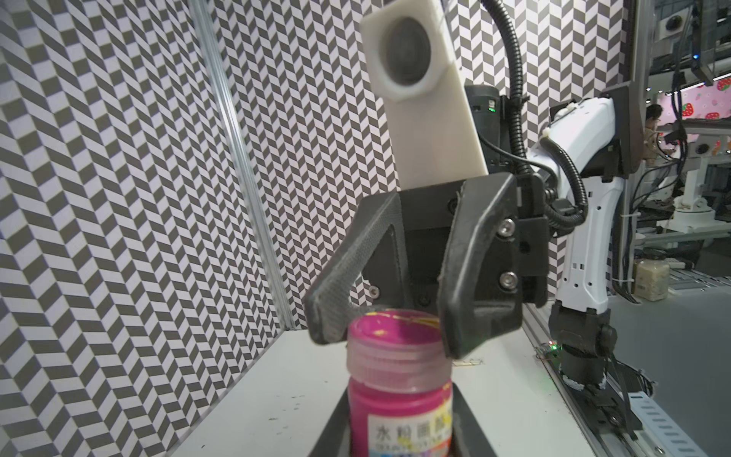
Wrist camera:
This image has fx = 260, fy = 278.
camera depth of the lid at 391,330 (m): 0.074
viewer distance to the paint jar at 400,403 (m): 0.066
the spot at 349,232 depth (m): 0.108
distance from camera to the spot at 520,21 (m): 0.552
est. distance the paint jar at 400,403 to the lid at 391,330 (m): 0.017
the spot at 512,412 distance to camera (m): 0.423
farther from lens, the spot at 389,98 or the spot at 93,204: spot at 93,204
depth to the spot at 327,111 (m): 0.668
